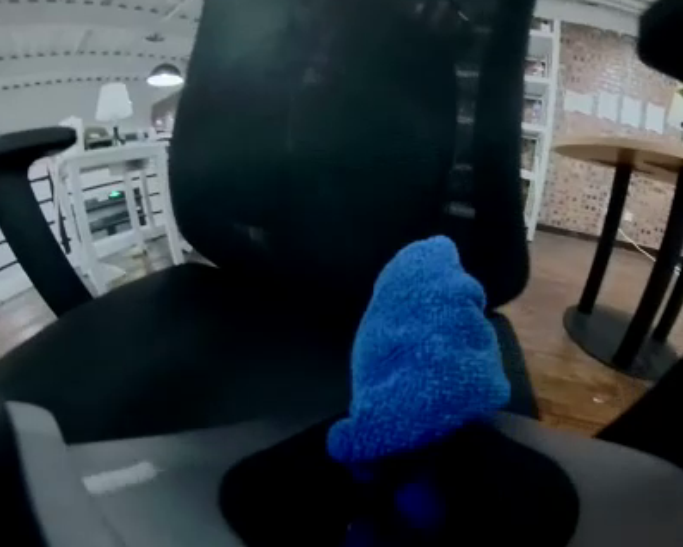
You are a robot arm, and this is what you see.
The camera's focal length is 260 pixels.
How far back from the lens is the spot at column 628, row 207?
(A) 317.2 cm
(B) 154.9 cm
(B)
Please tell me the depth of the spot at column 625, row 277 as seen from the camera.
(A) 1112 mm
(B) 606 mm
(A)
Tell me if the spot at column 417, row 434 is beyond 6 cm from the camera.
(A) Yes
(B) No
(A)
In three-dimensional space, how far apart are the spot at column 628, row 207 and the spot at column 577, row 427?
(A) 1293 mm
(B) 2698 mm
(B)
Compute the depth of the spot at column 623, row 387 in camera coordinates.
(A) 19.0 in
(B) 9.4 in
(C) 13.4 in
(A)
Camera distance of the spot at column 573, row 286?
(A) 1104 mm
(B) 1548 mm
(A)
